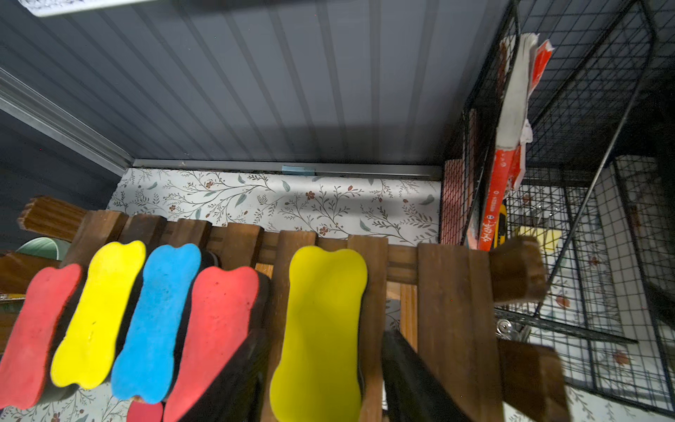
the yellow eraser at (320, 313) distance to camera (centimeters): 11
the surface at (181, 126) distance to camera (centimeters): 47
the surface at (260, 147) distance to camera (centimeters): 49
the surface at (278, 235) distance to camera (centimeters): 15
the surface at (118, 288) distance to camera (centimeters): 13
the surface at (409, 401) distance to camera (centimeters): 7
